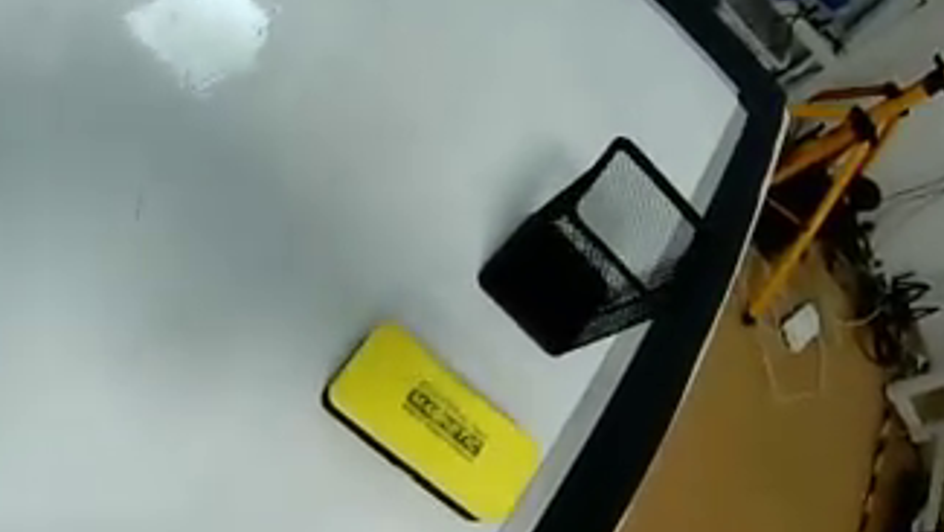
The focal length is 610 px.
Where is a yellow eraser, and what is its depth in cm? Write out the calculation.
Location: (393, 391)
Edges: (353, 358), (519, 499)
Apparent size = sqrt((519 - 353)**2 + (499 - 358)**2) = 218 px
Physical size ~ 11.0 cm
Depth = focal length * physical size / apparent size = 610 * 11.0 / 218 = 30.8 cm
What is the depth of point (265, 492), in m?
0.278
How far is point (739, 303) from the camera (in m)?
1.676
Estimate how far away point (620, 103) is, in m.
0.467
